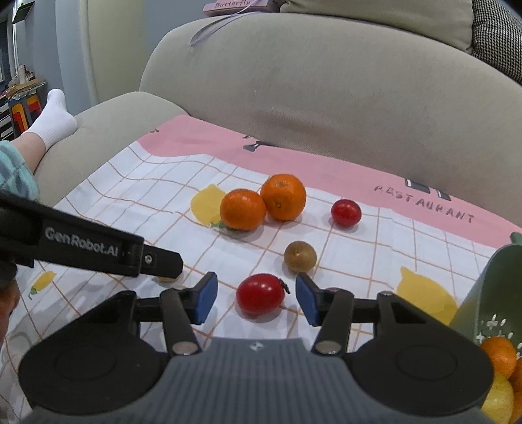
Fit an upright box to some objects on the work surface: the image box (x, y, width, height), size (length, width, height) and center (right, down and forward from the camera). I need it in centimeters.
- red cherry tomato: [236, 274, 53, 42]; [3.2, 2.6, 2.3]; [0.0, 6.2, 16.8] cm

